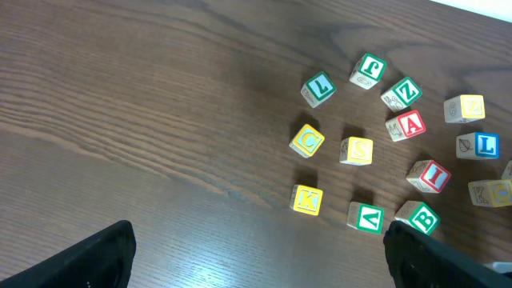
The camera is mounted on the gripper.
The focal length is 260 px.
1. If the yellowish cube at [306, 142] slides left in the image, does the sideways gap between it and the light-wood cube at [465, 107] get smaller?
No
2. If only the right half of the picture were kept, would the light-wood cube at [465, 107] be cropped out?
No
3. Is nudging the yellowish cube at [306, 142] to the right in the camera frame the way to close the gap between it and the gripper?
No
